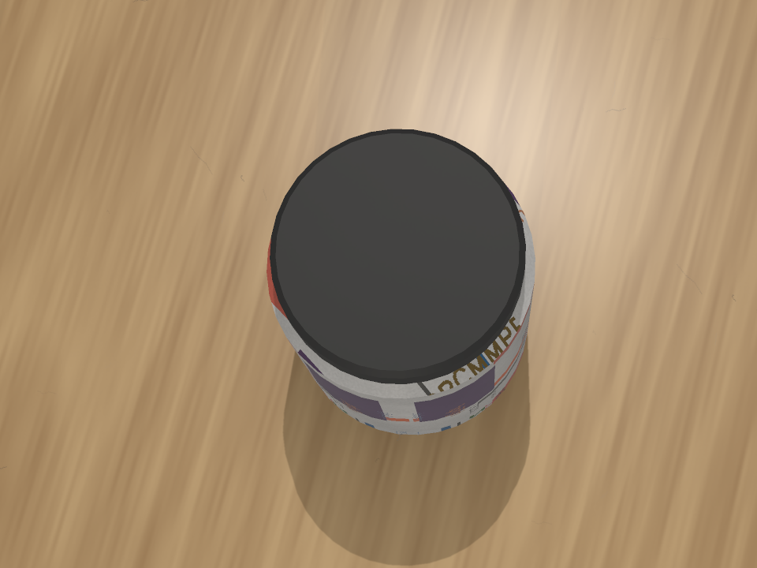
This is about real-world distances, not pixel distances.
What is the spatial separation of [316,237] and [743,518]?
0.20 meters

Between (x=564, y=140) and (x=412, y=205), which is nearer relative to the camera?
(x=412, y=205)

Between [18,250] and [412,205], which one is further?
[18,250]

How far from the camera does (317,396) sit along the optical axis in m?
0.59

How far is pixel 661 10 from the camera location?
0.61m

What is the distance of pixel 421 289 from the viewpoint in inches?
18.74

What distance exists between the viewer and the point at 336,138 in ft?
2.00

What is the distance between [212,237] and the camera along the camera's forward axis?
0.60 m

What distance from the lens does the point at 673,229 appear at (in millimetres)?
594

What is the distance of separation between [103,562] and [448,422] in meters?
0.14

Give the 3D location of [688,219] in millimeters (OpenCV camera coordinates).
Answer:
(114, -24, 595)

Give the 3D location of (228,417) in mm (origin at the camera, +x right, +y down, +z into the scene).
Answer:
(-55, 49, 590)

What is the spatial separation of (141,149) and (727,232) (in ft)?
0.72

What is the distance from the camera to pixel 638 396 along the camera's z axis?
0.58m

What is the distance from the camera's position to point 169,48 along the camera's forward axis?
62.2 cm

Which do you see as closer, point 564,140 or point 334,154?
point 334,154

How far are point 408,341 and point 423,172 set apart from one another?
0.05 metres

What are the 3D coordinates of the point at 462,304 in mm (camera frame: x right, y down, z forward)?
(25, 6, 474)

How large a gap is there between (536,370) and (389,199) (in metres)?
0.13

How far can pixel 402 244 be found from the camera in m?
0.48

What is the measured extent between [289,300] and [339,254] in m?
0.02
